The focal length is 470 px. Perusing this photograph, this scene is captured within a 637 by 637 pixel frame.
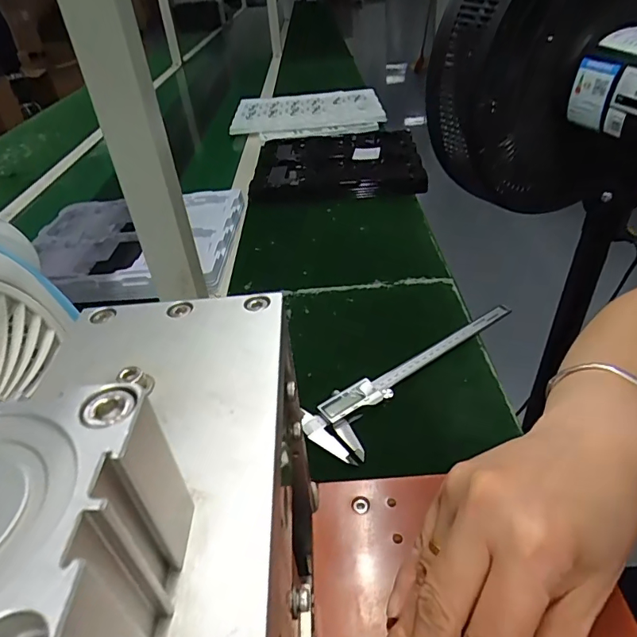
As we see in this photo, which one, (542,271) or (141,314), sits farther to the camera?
(542,271)

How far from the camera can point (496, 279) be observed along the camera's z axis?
1.00 m

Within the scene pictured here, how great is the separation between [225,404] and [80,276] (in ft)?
1.89

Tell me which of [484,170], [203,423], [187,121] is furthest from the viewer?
[187,121]

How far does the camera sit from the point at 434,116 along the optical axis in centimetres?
52.3

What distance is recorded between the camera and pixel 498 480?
0.601 feet

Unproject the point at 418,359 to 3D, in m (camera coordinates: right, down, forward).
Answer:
(0.104, 0.042, 0.493)

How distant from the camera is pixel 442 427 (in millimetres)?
436

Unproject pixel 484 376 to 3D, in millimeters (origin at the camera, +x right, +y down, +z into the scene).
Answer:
(168, 59, 481)

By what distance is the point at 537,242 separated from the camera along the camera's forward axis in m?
0.91

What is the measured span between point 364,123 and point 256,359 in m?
1.07

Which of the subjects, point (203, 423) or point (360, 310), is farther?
point (360, 310)

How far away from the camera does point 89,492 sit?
74 mm

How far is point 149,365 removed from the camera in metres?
0.16

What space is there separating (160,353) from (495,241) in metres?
0.86

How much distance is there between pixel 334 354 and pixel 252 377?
1.381 ft

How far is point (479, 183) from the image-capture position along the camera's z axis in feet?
1.99

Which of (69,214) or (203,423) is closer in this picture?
(203,423)

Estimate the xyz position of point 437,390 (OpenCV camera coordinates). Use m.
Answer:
(0.117, 0.071, 0.467)

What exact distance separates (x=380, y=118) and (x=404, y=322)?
701 mm

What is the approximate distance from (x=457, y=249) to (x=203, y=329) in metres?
0.84

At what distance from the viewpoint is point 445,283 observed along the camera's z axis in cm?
61.1

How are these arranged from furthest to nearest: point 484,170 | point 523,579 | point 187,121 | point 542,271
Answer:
point 187,121 > point 542,271 > point 484,170 > point 523,579
